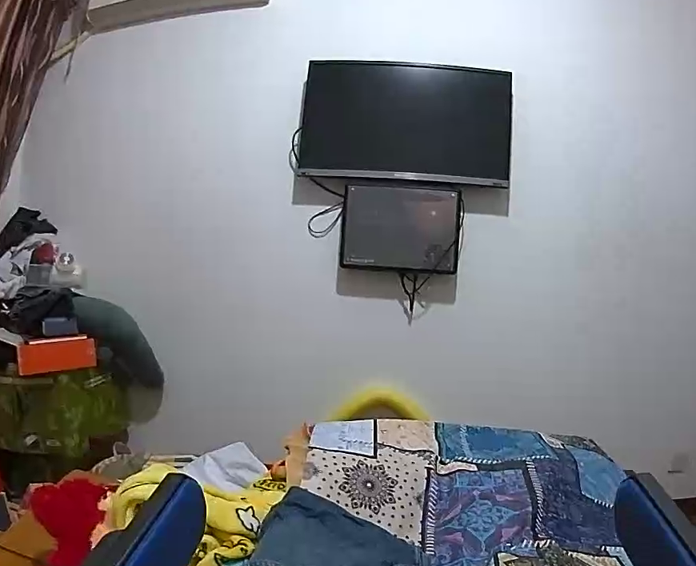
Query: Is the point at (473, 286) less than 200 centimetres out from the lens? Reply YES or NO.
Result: YES
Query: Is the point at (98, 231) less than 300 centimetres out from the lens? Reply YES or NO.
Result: YES
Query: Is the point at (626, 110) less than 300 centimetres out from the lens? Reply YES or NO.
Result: YES
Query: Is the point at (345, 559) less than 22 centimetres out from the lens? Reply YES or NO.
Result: NO
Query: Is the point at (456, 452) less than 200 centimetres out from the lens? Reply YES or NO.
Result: YES
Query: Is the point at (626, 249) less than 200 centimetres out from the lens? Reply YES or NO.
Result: YES
